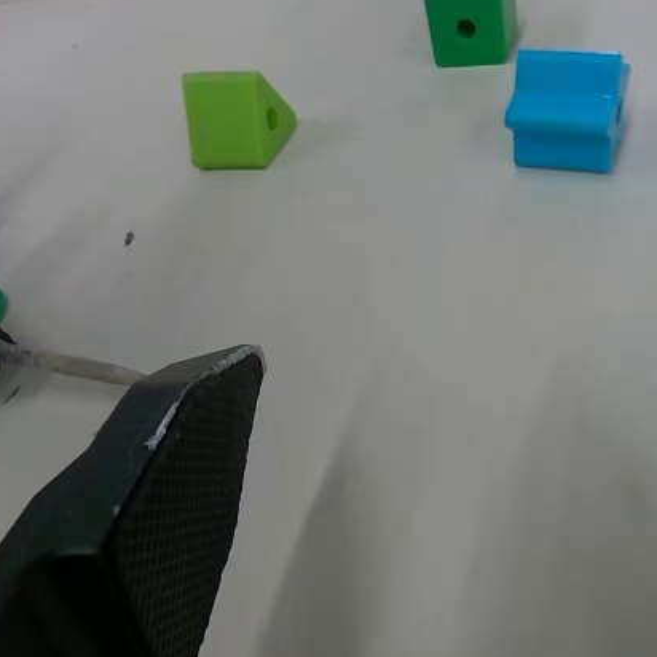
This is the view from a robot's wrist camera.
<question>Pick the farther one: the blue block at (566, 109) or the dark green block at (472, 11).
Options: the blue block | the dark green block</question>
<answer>the dark green block</answer>
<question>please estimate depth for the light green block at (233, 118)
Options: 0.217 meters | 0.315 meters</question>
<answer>0.217 meters</answer>
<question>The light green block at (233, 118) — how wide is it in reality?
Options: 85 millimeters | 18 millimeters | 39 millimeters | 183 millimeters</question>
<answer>39 millimeters</answer>
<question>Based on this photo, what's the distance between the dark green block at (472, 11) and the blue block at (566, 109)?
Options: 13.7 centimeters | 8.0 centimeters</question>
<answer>8.0 centimeters</answer>
